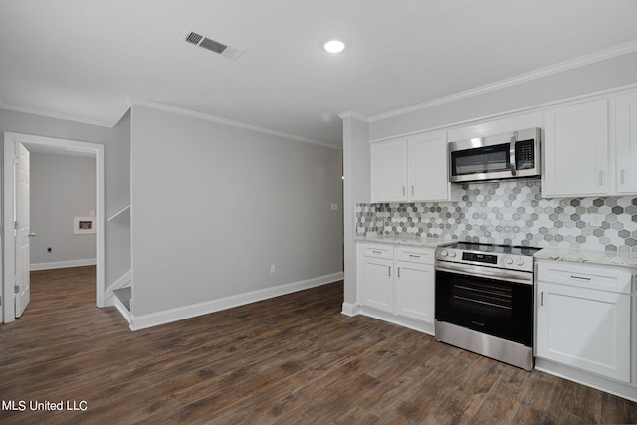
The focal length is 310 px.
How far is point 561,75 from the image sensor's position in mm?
2650

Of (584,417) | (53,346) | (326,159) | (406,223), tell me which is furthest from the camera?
(326,159)

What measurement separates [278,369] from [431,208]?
2524 millimetres

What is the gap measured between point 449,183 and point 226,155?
280 cm

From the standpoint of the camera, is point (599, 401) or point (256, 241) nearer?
point (599, 401)

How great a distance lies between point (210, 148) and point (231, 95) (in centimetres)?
96

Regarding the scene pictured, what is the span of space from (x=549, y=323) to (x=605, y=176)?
1231 millimetres

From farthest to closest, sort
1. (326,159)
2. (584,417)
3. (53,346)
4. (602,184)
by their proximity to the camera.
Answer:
(326,159) > (53,346) > (602,184) > (584,417)

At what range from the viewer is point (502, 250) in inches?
113

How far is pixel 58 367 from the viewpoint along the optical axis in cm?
263

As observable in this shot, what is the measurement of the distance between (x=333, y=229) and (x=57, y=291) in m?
4.62

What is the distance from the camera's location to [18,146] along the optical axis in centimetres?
379

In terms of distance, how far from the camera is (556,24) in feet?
6.85

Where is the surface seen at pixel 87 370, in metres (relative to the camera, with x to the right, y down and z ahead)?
(-1.90, 1.30, 2.57)

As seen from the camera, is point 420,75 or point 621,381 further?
point 420,75

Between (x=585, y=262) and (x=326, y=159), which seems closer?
(x=585, y=262)

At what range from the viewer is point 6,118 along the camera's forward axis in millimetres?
3670

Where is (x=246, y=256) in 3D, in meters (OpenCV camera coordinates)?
(-1.02, 0.62, 4.43)

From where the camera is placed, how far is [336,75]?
2.86 metres

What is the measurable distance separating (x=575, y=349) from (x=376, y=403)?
155cm

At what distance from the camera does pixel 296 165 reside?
5.09 metres

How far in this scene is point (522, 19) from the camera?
6.72 ft

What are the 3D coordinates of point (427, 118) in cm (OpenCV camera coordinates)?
(123, -106, 354)
